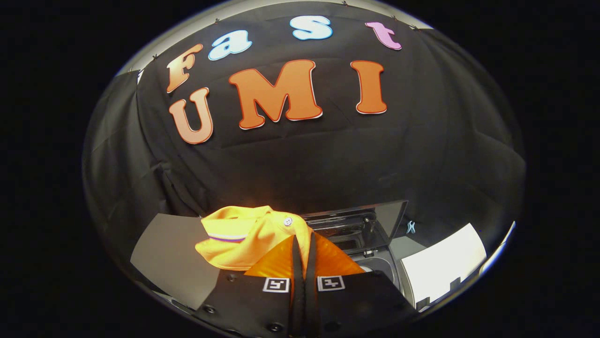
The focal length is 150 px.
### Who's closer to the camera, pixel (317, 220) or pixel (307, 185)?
Pixel (317, 220)

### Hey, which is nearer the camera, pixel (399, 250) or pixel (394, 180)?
Pixel (394, 180)

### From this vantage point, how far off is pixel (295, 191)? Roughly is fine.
Approximately 78 centimeters

